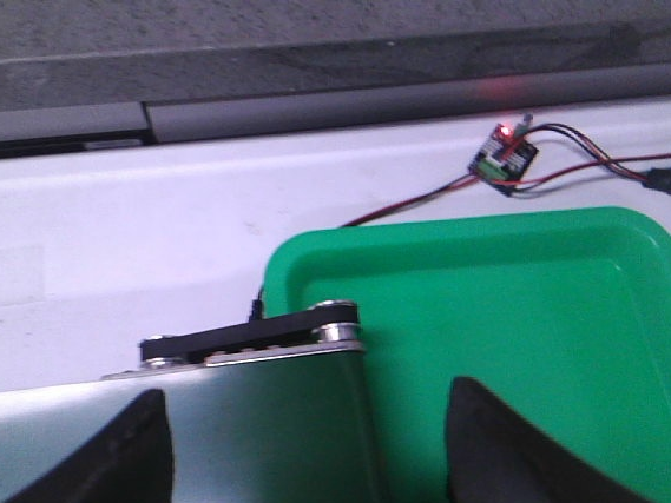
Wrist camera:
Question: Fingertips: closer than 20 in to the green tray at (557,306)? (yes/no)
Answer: yes

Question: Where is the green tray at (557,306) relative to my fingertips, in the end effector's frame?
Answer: right: 6.2 in, then down: 3.2 in, then forward: 9.5 in

